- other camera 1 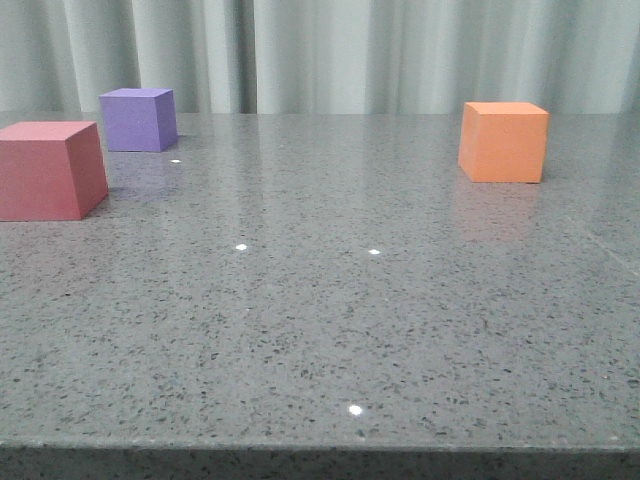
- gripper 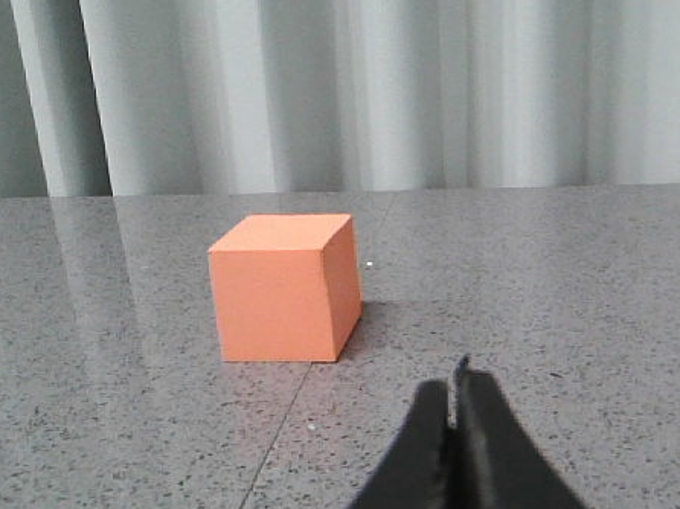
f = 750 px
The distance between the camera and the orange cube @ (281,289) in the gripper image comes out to 38 centimetres.
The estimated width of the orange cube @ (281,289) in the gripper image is 8 centimetres.
